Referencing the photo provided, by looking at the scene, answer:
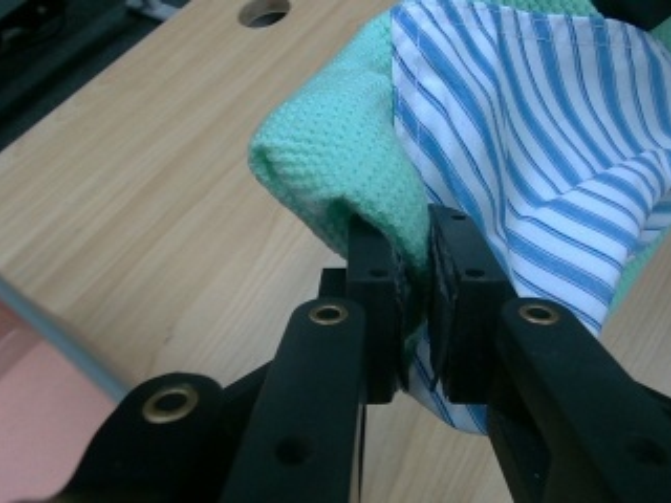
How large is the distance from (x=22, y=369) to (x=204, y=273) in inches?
4.48

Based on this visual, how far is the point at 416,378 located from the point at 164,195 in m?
0.276

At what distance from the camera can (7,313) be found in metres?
0.278

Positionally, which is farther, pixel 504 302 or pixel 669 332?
pixel 669 332

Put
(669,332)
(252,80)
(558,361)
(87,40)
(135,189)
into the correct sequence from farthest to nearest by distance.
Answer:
(87,40) → (252,80) → (135,189) → (669,332) → (558,361)

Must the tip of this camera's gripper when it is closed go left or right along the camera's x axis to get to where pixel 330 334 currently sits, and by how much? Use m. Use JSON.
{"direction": "left", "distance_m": 0.020}

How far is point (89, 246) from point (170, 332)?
9.8 centimetres

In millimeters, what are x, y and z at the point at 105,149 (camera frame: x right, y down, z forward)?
(-177, -79, 368)

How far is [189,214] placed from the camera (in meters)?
0.316

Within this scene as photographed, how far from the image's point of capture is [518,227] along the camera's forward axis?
116mm

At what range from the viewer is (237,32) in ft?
1.345

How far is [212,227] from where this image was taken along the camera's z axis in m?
0.306

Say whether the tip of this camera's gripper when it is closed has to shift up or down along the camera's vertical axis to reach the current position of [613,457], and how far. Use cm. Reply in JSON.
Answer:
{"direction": "down", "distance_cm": 2.0}

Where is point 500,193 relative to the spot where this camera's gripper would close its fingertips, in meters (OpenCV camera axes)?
(0.022, -0.017, 0.001)

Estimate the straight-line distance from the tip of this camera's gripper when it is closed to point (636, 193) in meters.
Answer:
0.065

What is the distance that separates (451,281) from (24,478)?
0.266 metres

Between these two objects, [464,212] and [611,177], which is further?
[611,177]

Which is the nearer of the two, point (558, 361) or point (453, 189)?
point (558, 361)

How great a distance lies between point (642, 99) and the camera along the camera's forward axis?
0.130 m

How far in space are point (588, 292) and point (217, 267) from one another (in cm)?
23.0

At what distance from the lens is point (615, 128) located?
126 millimetres

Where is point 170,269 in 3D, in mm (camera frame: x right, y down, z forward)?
(-103, 11, 296)

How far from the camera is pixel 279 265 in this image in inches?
11.00

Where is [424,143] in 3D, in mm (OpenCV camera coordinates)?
(21, -25, 105)

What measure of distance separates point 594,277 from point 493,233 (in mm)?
25

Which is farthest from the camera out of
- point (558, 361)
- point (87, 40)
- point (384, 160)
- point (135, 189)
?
point (87, 40)

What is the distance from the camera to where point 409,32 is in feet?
0.353
